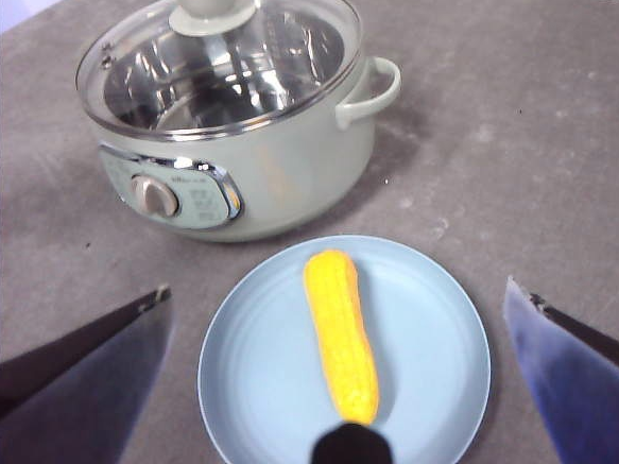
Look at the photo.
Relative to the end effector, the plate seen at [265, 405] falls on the left.
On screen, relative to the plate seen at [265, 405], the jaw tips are higher.
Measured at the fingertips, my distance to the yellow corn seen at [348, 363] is 0.194 metres.
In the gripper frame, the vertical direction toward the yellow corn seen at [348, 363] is down.
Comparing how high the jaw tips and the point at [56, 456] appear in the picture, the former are higher.
